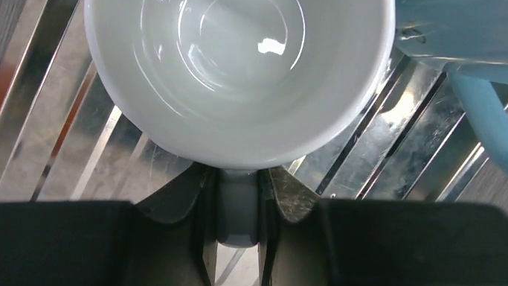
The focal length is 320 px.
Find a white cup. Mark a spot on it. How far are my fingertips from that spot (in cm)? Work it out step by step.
Where the fingertips would meet: at (236, 151), depth ≈ 14.9 cm
White cup: at (239, 19), depth ≈ 12.9 cm
Forward = object depth − fingertip depth = 12.9 − 14.9 = -2.0 cm
Right of the fingertips ≈ 0.1 cm
Down from the fingertips ≈ -5.5 cm
Total distance = √(forward² + right² + down²) = √((-2.0)² + 0.1² + (-5.5)²) = 5.9 cm
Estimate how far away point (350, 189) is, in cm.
19.0
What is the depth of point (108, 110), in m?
0.188
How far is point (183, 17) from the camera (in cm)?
12.5
